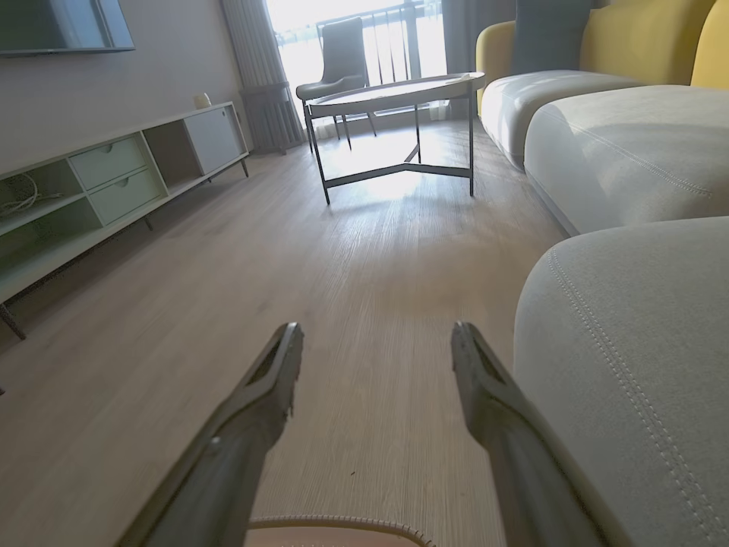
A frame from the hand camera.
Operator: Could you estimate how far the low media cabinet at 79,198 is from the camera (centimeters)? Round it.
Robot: 152 centimeters.
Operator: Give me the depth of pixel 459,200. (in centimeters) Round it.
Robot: 159 centimeters.
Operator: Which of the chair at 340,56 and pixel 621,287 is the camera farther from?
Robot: The chair at 340,56.
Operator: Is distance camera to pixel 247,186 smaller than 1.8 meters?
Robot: No.
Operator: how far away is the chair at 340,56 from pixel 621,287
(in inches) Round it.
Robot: 137 inches.
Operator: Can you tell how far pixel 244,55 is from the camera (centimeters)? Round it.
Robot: 341 centimeters.
